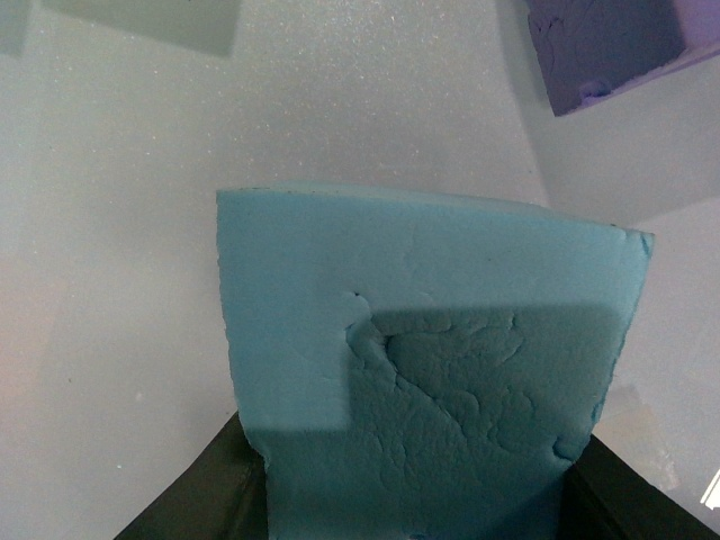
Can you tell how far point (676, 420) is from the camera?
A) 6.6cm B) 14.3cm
B) 14.3cm
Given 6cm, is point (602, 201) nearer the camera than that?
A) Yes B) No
B) No
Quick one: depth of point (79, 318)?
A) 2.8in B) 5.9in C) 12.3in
B) 5.9in
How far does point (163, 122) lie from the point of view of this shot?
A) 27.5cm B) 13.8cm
B) 13.8cm
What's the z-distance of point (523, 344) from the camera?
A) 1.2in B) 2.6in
B) 2.6in
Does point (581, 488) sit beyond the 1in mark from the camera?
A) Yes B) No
A) Yes
